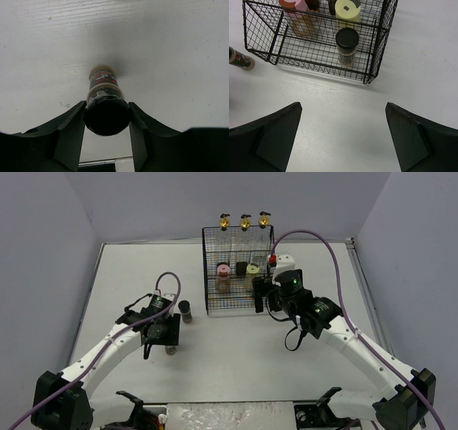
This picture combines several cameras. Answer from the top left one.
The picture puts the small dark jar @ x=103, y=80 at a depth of 15.3 cm.
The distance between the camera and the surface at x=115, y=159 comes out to 29.0 cm.
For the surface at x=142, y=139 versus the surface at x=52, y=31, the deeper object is the surface at x=52, y=31.
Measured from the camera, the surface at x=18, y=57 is 19.3 cm away.
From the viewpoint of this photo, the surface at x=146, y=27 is 18.7 cm away.
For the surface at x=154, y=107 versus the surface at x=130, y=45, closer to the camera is the surface at x=130, y=45.
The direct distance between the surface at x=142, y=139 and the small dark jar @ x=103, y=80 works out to 8.8 cm.
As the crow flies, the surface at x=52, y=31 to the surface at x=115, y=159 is 26.1 cm.
